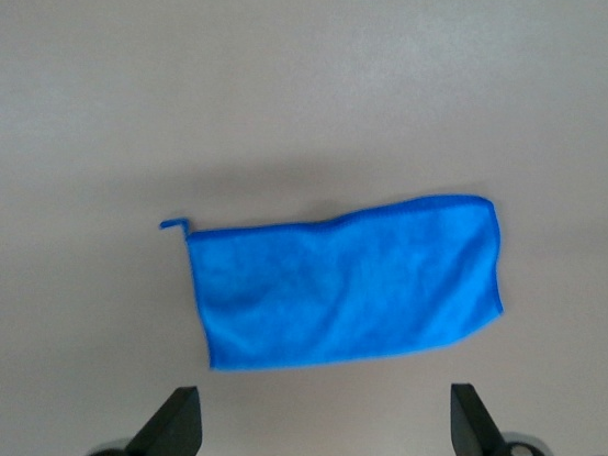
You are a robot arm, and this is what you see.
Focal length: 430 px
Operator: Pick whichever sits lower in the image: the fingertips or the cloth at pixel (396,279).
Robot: the fingertips
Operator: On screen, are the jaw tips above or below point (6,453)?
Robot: above
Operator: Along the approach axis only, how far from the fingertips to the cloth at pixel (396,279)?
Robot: 234 mm
